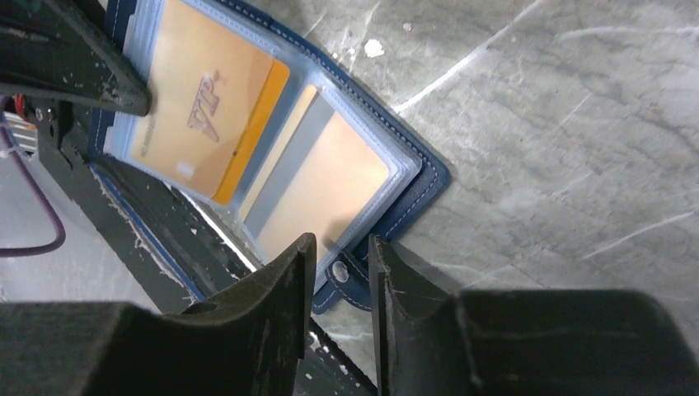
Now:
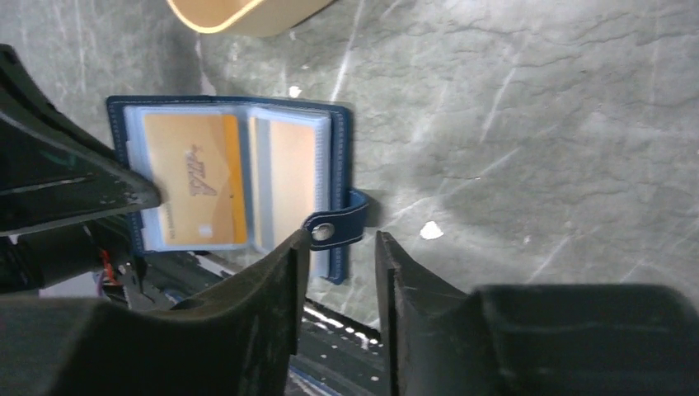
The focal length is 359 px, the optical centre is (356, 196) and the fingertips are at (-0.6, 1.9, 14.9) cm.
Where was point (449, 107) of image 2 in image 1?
[572, 202]
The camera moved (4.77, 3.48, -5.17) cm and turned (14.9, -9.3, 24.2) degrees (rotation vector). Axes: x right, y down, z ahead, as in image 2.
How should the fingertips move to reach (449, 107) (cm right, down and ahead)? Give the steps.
In image 1: (572, 202)
Lens distortion: small
Corrected for the turn = (572, 202) rotated by (-14.9, 9.3, -24.2) degrees = (662, 186)
Disparity in x = 662 − 449 = 213 px
Pixels from centre = 662 − 356 = 306 px
Depth = (focal length × move right − pixels from centre × move ahead) ÷ disparity = (359 × 4.77 − 306 × (-5.17)) ÷ 213 = (1712.43 − (-1582.02)) ÷ 213 = 3294.45 ÷ 213 = 15.5 cm
Right of the camera = (x − centre x) × depth ÷ focal length = (449 − 356) × 15.5 ÷ 359 = 4.0 cm
Down from the camera = (y − centre y) × depth ÷ focal length = (107 − 196) × 15.5 ÷ 359 = -3.8 cm
Offset = (right, down, depth) − fingertips = (4.0, -3.8, 15.5) − (-0.6, 1.9, 14.9) = (4.6, -5.7, 0.6) cm
Between the fingers? no
